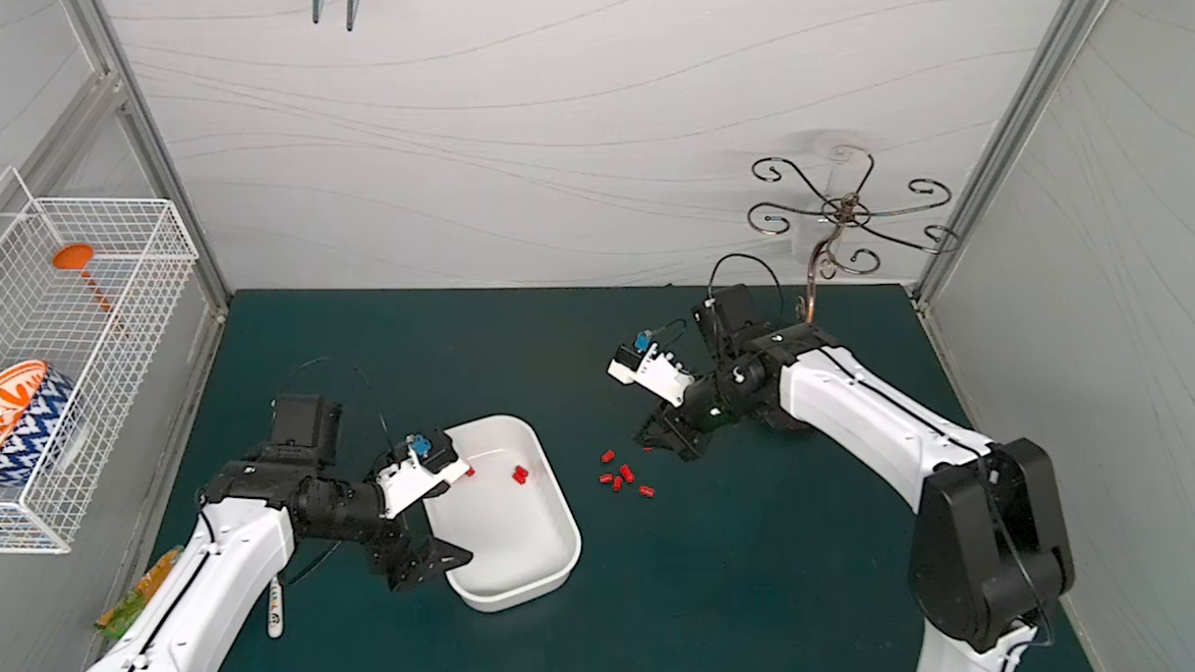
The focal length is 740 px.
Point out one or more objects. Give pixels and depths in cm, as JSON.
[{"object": "orange white patterned bowl", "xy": [2, 435], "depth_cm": 58.2}, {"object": "blue white patterned bowl", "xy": [39, 441], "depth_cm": 59.6}, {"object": "orange ball on stick", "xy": [73, 258], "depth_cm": 79.9}, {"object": "copper wire jewelry stand", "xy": [847, 219], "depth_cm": 88.0}]
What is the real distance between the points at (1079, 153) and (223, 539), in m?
1.054
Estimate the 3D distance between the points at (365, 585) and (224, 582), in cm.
24.0
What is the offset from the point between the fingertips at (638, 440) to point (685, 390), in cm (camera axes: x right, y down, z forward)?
4.3, -6.4, -8.0
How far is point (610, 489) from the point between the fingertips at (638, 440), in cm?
12.3
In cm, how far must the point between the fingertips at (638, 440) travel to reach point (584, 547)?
14.4
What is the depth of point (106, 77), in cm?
93.3
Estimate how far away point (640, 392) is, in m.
0.836
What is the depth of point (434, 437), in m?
0.703
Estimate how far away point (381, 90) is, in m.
0.993
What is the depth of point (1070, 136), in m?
0.947
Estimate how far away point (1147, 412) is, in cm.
81.7
